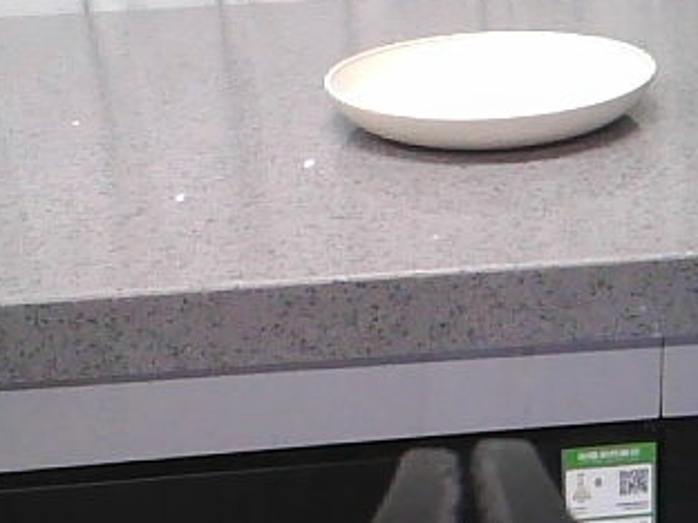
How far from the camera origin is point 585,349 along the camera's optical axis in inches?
19.37

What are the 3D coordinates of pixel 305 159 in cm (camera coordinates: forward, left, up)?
(62.1, 2.4, 5.6)

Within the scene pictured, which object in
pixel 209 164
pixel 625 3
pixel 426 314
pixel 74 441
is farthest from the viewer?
pixel 625 3

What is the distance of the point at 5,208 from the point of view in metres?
0.59

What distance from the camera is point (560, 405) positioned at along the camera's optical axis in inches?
19.88

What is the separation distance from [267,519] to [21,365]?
0.435ft

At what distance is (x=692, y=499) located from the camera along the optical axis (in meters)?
0.52

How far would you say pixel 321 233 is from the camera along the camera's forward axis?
521 mm

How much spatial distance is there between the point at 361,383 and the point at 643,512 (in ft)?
0.51

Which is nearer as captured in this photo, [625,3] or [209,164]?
[209,164]

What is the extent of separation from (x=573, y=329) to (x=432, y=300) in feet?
0.21

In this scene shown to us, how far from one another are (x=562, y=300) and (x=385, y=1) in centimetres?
64.1

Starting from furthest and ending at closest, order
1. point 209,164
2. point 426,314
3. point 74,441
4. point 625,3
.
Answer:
point 625,3
point 209,164
point 74,441
point 426,314

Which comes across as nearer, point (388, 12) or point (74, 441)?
point (74, 441)

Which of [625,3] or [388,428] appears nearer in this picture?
[388,428]

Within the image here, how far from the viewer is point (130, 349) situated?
495mm

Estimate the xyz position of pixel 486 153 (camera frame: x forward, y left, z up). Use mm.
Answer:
(609, -76, 60)

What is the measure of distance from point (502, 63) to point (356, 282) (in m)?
0.32

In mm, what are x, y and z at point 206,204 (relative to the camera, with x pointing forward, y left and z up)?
(574, 72, 29)

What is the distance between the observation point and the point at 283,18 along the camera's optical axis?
1012 mm

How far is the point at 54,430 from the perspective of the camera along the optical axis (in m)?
0.51

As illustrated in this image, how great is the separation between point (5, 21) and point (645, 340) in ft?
2.50

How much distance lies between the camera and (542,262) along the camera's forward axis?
0.47m
